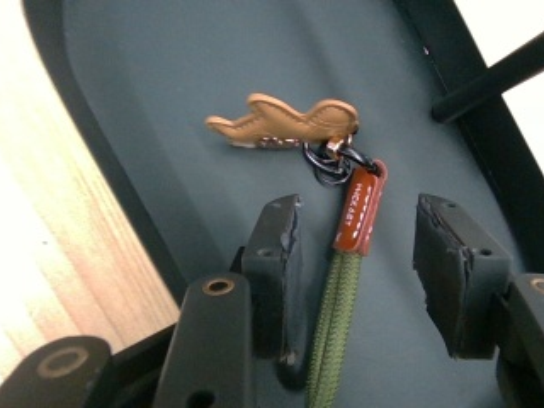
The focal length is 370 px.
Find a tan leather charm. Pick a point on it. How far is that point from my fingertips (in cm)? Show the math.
Where the fingertips would meet: at (356, 225), depth ≈ 11.2 cm
Tan leather charm: at (274, 126), depth ≈ 13.8 cm
Forward = object depth - fingertip depth = 13.8 - 11.2 = 2.6 cm
Right of the fingertips ≈ -2.9 cm
Down from the fingertips ≈ -3.5 cm
Straight-line distance = √(forward² + right² + down²) = √(2.6² + (-2.9)² + (-3.5)²) = 5.2 cm
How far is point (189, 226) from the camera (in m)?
0.155
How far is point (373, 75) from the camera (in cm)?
18.0
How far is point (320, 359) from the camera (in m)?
0.150
